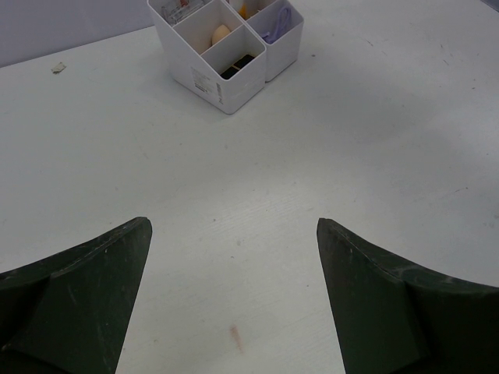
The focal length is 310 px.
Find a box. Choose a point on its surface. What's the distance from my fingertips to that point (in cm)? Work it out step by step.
Where the fingertips would meet: at (232, 224), depth ~ 14.9 cm
Box: at (198, 62), depth ~ 43.1 cm
Ahead = object depth - fingertip depth = 43.1 - 14.9 = 28.2 cm
Right of the fingertips ~ -5.8 cm
Down from the fingertips ~ -19.6 cm
Total distance = sqrt(ahead**2 + right**2 + down**2) = sqrt(28.2**2 + (-5.8)**2 + (-19.6)**2) = 34.8 cm
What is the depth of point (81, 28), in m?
0.574
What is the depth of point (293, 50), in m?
0.513
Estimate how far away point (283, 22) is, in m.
0.495
